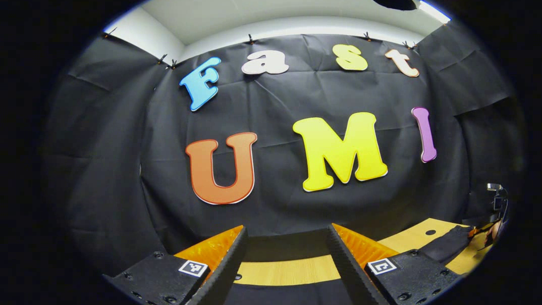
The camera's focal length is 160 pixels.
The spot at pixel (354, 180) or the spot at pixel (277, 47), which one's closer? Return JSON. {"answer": "spot at pixel (354, 180)"}
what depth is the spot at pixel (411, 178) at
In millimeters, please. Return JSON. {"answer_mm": 459}
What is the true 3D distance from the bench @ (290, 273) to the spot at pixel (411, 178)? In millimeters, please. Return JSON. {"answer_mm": 627}
